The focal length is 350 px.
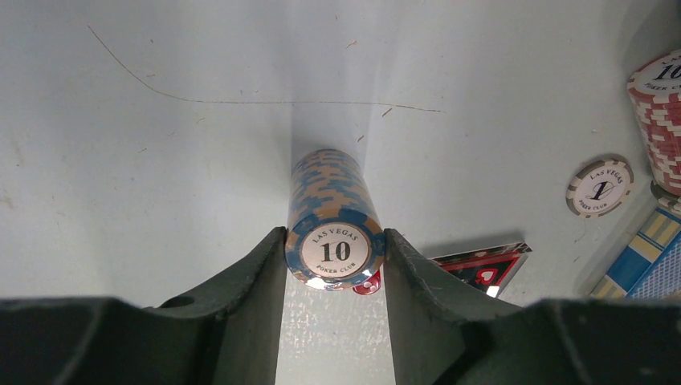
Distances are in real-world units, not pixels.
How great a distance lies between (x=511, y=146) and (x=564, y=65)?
1.86 inches

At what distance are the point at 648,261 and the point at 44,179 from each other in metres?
0.361

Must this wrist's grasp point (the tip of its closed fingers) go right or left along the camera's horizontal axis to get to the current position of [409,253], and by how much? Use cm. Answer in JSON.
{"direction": "right", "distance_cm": 2.4}

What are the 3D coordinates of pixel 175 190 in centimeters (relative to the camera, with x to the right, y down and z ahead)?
(-9.2, -0.2, 18.8)

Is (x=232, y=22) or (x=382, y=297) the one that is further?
(x=382, y=297)

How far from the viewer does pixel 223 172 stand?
7.33 inches

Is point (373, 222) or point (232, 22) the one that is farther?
point (232, 22)

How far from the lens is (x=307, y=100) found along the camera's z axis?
0.172m

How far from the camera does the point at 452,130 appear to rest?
7.34 inches

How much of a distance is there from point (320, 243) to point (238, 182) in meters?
0.080

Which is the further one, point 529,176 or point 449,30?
point 529,176

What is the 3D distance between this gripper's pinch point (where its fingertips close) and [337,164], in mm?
37

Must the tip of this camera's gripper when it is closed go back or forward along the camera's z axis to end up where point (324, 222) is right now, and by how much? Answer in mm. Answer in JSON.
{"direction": "back", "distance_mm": 22}

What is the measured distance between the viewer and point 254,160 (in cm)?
18.4

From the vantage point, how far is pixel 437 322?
0.057 metres

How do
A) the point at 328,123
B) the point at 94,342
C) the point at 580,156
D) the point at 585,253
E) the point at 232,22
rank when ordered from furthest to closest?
the point at 585,253 > the point at 580,156 > the point at 328,123 > the point at 232,22 > the point at 94,342

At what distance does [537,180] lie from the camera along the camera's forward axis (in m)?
0.206

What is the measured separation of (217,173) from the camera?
0.186 meters

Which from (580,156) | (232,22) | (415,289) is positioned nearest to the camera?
(415,289)

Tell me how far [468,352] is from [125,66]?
18.0 centimetres

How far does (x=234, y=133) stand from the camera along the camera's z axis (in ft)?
0.580

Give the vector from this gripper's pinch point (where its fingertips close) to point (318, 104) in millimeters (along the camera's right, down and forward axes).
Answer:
(-10, -62, 24)

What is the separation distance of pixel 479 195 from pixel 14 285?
0.940ft

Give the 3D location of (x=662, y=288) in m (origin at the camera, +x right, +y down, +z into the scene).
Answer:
(0.213, 0.063, 0.228)

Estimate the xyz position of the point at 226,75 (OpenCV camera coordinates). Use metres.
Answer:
(-0.056, -0.056, 0.164)

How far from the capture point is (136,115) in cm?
16.8

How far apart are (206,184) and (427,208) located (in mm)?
128
